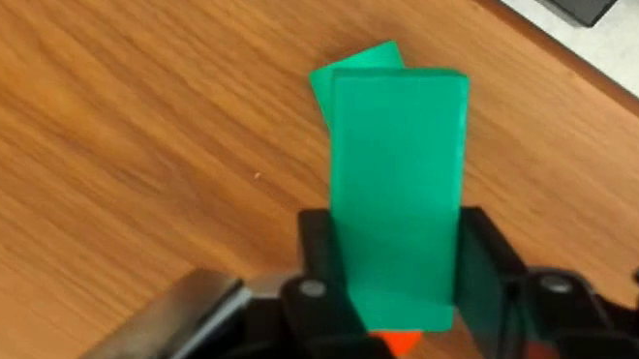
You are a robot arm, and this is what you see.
Prompt: Which has more distance from the camera: the spot at 136,156 or the bar seen at 398,159?
Response: the spot at 136,156

Prompt: For this image, determine the depth of the spot at 119,247.
Response: about 31.5 centimetres

Prompt: If I'm looking through this camera, how far away is the spot at 290,128?
Response: about 29.8 centimetres

Prompt: which one is more distant the spot at 296,312 or the spot at 464,64
Response: the spot at 464,64

Prompt: Camera-to-spot at 319,350 range?
Response: about 10.2 centimetres

Prompt: Report the point-to-point distance between the spot at 296,312 and the bar seen at 398,159.
Response: about 5.6 centimetres

